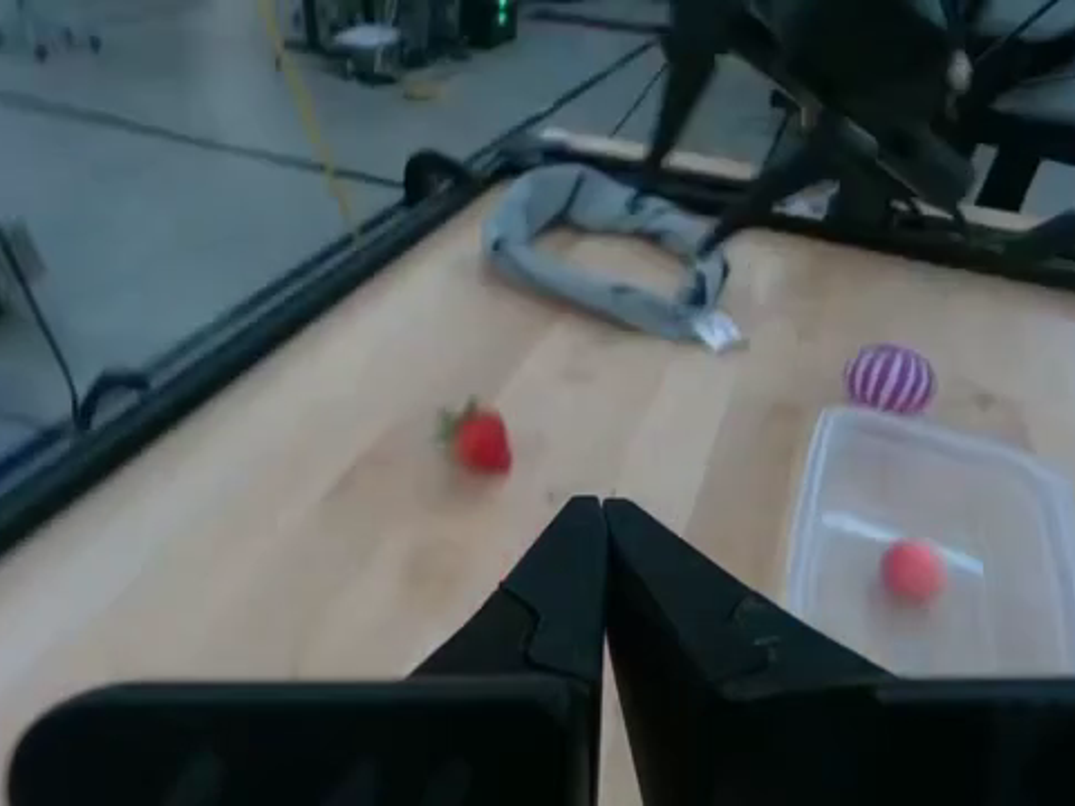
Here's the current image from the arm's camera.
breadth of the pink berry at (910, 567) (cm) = 2.7
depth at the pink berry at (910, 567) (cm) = 34.7
